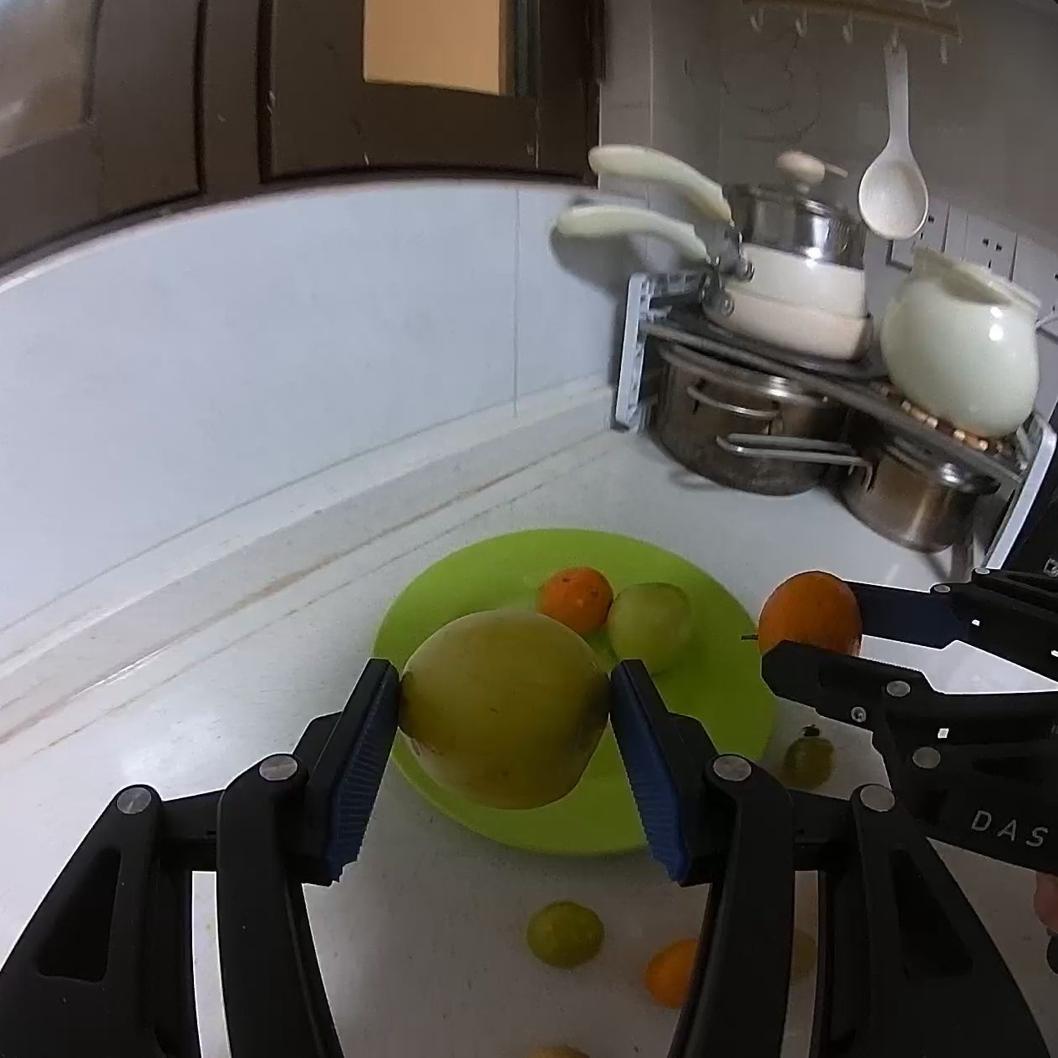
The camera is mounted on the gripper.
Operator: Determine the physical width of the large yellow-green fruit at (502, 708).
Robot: 0.045 metres
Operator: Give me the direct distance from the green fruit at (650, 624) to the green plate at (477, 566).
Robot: 0.122 metres
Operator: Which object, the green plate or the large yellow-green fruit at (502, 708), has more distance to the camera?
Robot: the green plate
